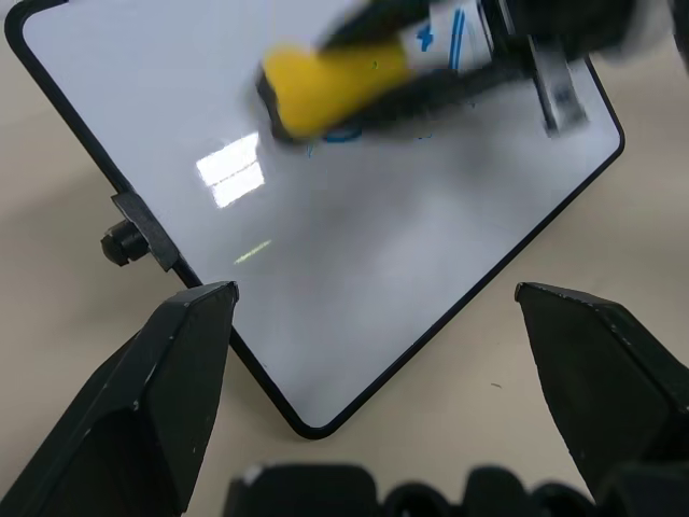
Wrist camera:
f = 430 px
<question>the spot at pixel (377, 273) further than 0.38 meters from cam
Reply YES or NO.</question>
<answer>NO.</answer>
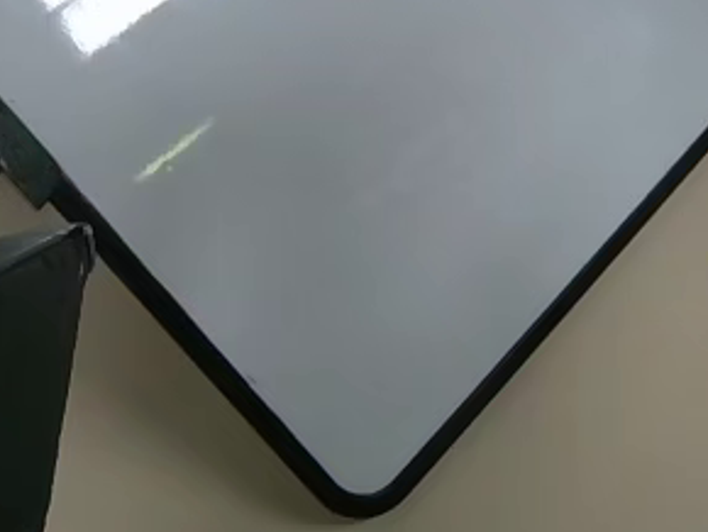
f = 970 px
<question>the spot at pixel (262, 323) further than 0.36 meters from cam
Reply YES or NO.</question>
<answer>NO.</answer>
